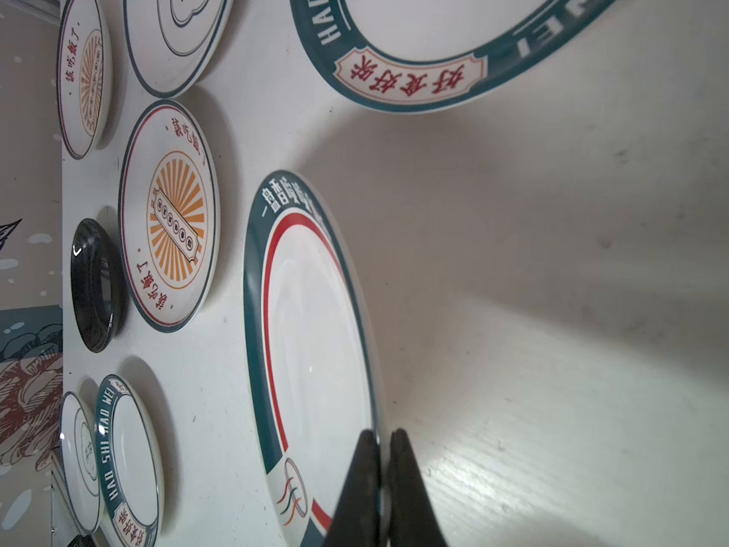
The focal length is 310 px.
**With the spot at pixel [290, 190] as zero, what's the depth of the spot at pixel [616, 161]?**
-5.0 cm

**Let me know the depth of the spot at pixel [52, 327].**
60.1 cm

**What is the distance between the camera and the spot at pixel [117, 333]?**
40.1 cm

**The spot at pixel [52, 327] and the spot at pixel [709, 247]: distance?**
85.3 cm

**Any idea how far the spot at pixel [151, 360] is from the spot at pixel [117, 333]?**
10.0 cm

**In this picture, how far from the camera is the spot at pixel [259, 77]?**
21.1 cm

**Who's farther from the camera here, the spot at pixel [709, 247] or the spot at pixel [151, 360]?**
the spot at pixel [151, 360]

